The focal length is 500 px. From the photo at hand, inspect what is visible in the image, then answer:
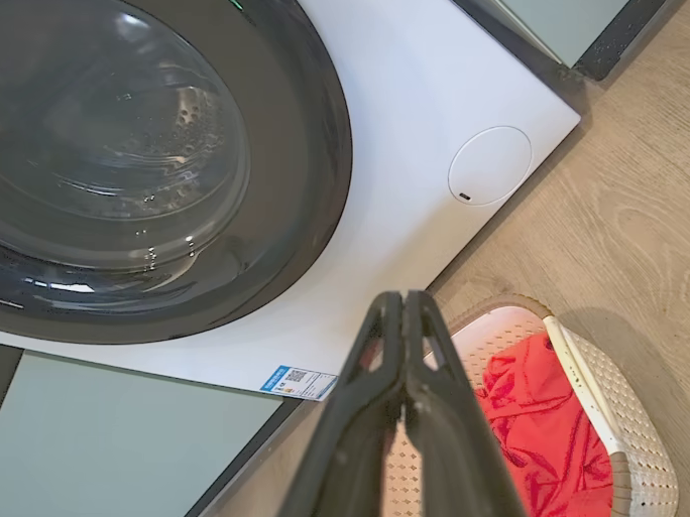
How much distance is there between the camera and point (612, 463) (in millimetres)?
334

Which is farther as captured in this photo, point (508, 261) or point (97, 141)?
point (508, 261)

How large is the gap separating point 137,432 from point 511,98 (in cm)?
74.1

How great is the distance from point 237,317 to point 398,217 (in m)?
0.235

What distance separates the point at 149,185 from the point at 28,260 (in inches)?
6.06

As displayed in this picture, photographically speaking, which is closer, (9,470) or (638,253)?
(638,253)

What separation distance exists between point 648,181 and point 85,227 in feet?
2.054

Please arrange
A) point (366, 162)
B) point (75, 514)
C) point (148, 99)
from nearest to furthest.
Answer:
1. point (148, 99)
2. point (366, 162)
3. point (75, 514)

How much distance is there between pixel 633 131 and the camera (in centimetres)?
55.4

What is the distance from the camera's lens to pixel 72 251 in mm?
584

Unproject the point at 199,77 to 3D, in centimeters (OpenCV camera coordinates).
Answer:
(-13.8, -17.2, 47.5)

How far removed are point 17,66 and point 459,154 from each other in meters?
0.443

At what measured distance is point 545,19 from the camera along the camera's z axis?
1.646 ft

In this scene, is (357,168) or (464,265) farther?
(464,265)

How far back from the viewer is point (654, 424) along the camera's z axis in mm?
443

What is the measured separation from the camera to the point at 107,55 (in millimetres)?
455

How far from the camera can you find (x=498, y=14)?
1.602 feet

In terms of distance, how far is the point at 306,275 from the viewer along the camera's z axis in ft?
2.141

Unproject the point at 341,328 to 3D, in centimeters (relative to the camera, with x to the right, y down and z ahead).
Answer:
(-0.5, 10.1, 74.2)

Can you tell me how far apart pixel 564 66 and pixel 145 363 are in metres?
0.658

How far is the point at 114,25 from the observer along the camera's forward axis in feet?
1.427

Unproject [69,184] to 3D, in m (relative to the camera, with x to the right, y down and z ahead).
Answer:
(-0.286, -0.078, 0.542)

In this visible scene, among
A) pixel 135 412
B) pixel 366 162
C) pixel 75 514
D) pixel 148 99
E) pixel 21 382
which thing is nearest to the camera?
pixel 148 99
